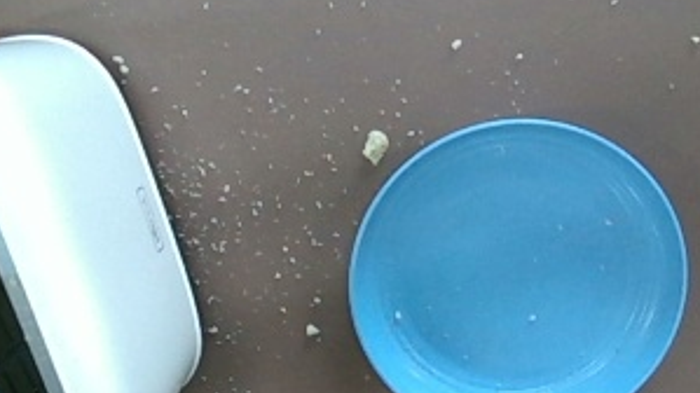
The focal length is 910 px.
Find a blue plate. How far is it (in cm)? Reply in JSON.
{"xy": [516, 281], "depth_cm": 55.0}
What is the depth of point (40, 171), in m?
0.393
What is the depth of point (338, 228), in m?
0.549
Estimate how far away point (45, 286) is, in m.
0.392
